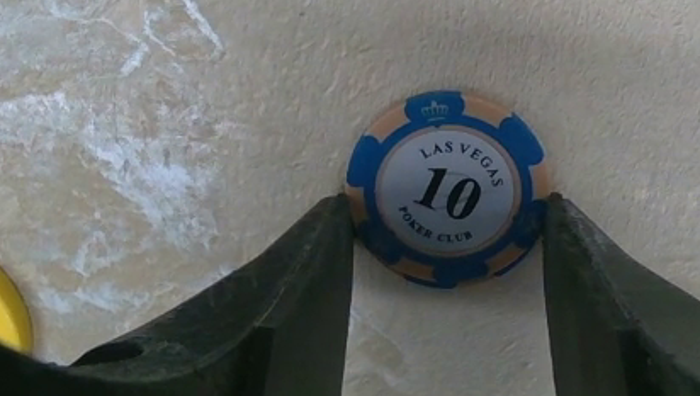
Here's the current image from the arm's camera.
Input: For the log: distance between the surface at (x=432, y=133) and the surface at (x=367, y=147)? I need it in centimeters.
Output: Around 1.3 cm.
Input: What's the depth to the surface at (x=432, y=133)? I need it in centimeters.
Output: Around 13.9 cm.
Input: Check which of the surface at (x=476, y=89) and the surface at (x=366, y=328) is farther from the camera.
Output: The surface at (x=366, y=328).
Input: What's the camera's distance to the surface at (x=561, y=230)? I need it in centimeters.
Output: Around 12.5 cm.
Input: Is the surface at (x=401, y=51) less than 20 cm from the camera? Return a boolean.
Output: True
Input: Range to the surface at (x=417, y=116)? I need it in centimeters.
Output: Around 14.0 cm.
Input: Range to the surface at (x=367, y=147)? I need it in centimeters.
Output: Around 14.3 cm.
